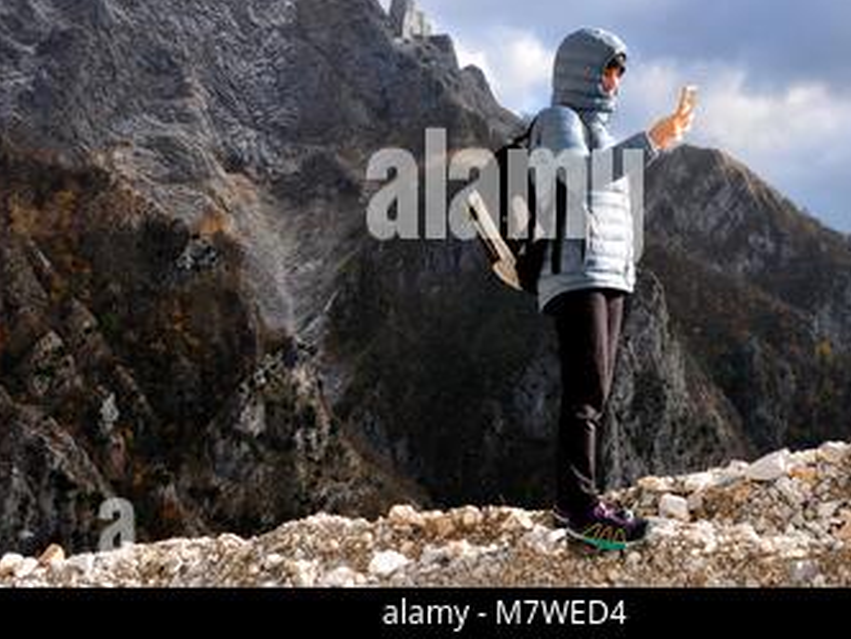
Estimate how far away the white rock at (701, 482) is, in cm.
1102.3
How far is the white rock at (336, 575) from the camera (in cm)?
862.5
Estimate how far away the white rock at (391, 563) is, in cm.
896.9
